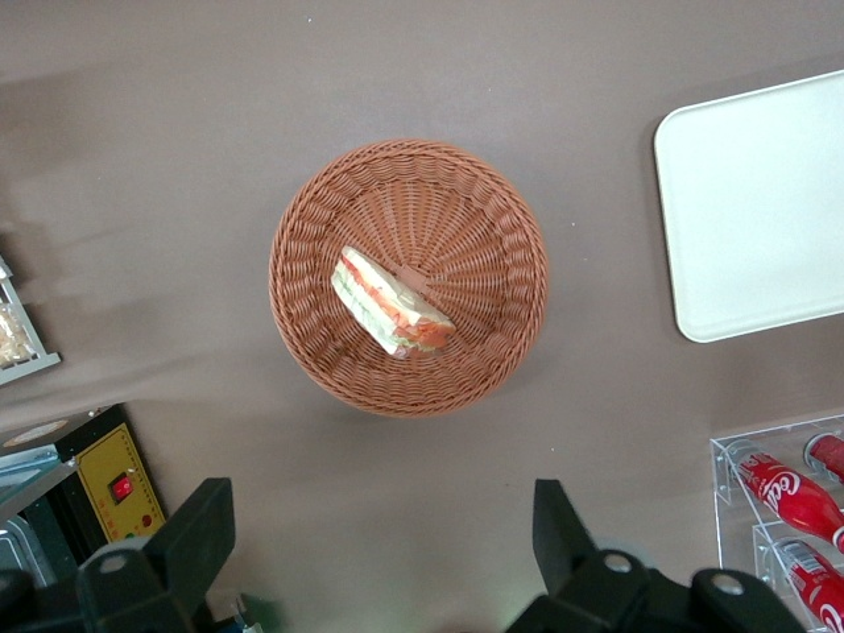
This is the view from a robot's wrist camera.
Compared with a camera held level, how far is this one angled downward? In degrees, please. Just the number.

79

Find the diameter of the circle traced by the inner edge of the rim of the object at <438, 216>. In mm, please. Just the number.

274

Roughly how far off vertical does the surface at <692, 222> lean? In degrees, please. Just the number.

90

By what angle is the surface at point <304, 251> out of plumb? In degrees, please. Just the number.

38

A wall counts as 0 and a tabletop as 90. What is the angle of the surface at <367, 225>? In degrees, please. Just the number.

89

